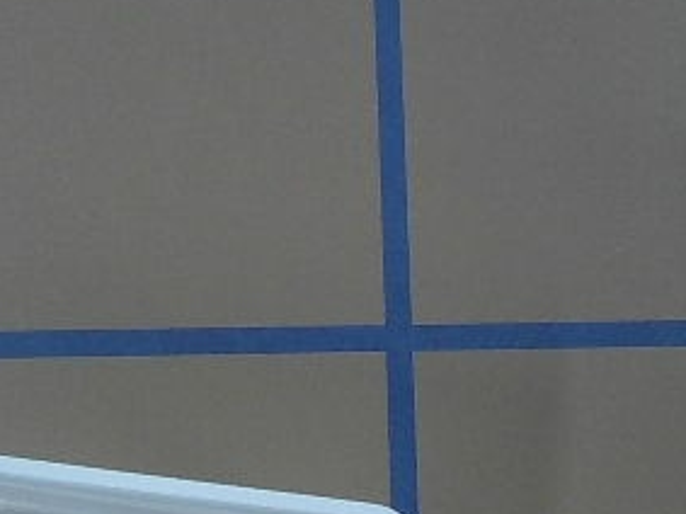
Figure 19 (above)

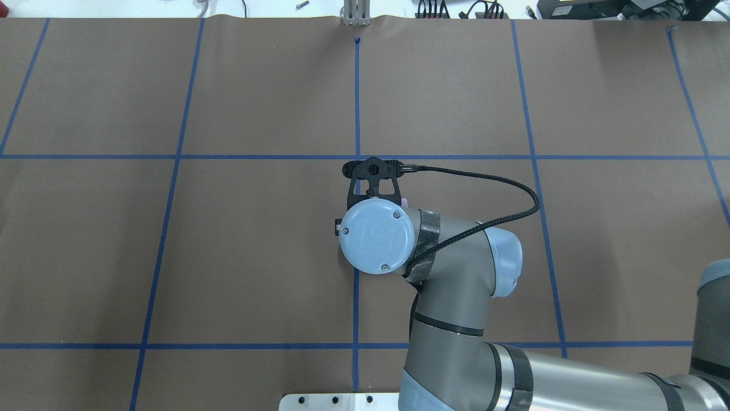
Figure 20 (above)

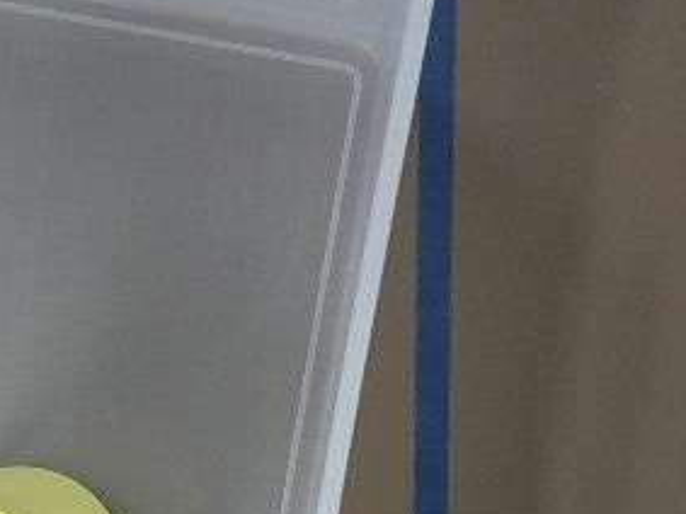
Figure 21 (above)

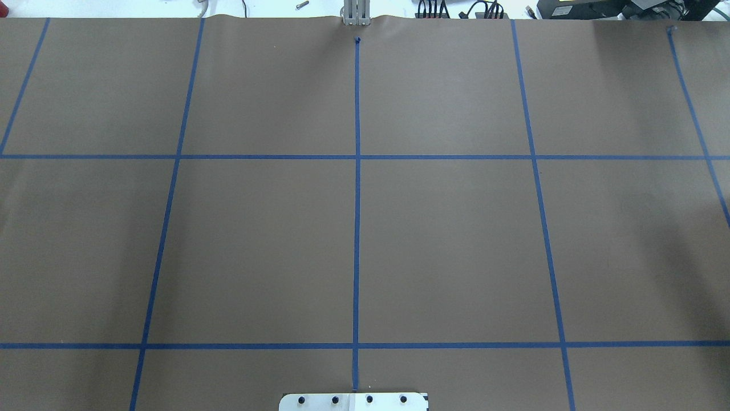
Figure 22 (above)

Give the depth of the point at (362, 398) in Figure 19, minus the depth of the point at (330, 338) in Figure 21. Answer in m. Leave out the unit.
0.089
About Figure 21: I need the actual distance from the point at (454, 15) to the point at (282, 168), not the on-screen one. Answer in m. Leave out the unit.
0.064
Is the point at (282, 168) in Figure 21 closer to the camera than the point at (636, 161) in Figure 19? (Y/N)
Y.
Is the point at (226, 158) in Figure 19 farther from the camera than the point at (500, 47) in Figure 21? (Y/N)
Y.
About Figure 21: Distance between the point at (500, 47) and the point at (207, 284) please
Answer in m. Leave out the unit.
0.105
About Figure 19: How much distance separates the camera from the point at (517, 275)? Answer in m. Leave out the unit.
0.421
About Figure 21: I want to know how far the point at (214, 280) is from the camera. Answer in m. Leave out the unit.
0.320
